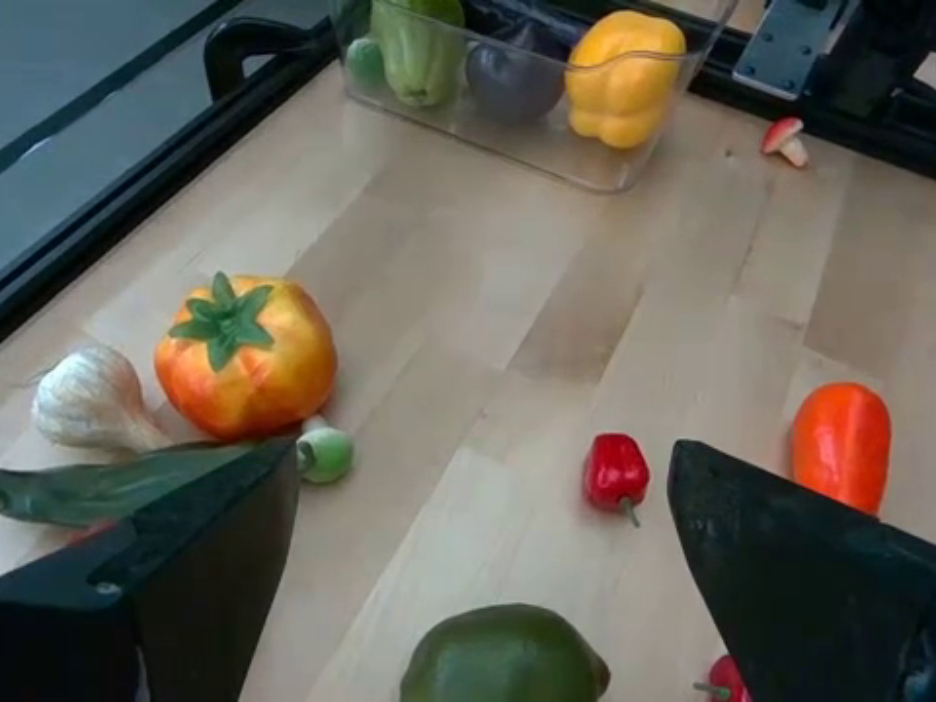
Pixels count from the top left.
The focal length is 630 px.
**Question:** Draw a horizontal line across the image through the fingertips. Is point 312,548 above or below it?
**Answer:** In the image, point 312,548 is below the fingertips.

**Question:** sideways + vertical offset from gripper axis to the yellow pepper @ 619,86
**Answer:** Move the gripper 0.106 m to the right and 0.081 m up.

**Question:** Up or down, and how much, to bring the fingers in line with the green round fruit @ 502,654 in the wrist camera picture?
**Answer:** Looks like 0.121 m down.

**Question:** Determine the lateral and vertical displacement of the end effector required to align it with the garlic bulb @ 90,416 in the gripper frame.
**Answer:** In the gripper's frame, pointing the fingers straight at the garlic bulb @ 90,416 calls for a shift of 0.164 m to the left and 0.065 m down.

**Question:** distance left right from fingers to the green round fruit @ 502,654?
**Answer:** It's 0.014 m to the right.

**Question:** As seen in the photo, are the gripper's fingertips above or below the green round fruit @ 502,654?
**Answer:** The gripper's fingertips appear above the green round fruit @ 502,654 in the photo.

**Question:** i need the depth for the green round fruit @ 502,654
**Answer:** The depth is 0.225 m.

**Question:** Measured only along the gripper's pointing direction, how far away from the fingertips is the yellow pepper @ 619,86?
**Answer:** The yellow pepper @ 619,86: 0.334 m.

